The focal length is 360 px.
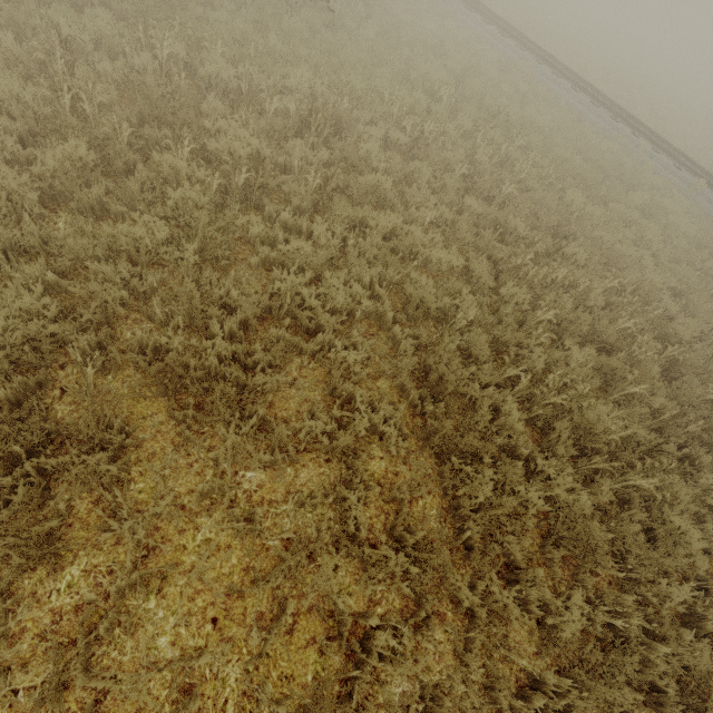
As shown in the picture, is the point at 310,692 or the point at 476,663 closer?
the point at 310,692

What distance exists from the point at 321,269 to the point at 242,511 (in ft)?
10.3

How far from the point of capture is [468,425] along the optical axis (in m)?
4.51

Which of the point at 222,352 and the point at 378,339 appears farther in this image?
the point at 378,339

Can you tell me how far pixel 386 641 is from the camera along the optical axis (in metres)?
3.22

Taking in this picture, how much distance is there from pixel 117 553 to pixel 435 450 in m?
3.24

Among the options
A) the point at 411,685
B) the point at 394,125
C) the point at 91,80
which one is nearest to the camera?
the point at 411,685

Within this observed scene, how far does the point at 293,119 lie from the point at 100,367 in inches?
225

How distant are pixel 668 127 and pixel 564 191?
57.7ft

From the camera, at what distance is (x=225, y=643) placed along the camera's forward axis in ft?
9.30

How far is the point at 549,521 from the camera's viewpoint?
427 cm

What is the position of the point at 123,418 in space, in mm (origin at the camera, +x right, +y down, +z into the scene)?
(-2139, 567, 3268)

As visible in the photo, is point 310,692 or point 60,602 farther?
point 310,692

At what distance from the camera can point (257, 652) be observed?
2.88 m

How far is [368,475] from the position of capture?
3.97 metres

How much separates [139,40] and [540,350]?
8.32 metres

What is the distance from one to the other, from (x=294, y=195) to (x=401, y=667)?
237 inches

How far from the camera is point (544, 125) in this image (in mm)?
12141

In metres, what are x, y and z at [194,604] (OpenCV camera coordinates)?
(-1.32, 2.01, 2.89)

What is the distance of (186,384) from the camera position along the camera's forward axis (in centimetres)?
352

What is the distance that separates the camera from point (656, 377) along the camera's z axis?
6.38 m

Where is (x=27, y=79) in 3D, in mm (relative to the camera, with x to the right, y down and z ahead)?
(-4866, -4092, 5270)

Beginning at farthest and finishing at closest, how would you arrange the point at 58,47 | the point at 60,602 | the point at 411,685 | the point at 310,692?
1. the point at 58,47
2. the point at 411,685
3. the point at 310,692
4. the point at 60,602
